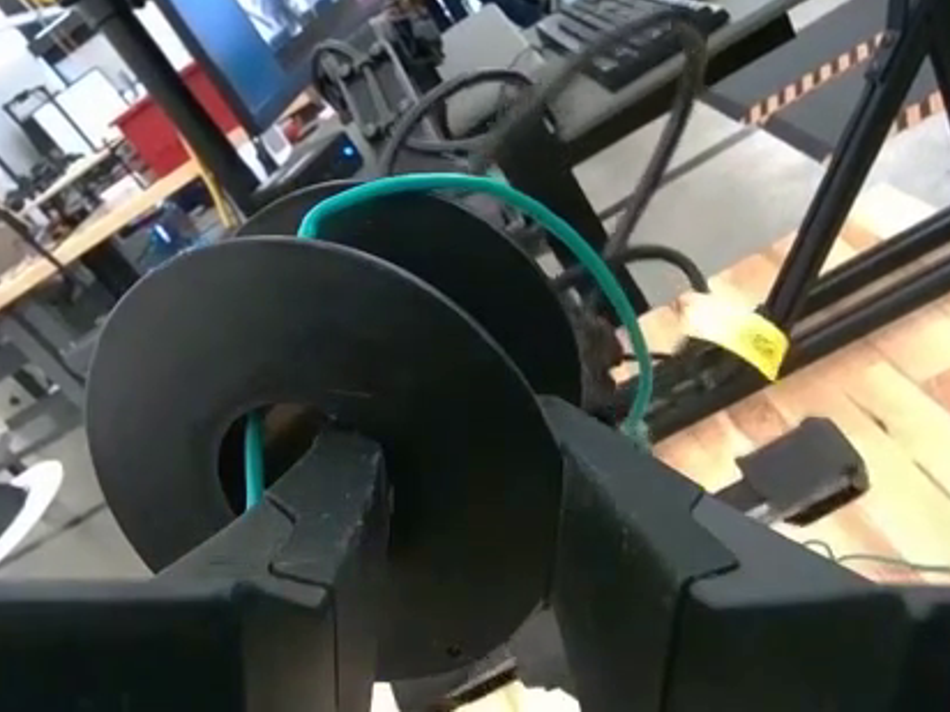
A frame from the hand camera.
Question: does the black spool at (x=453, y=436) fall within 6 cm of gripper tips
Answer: yep

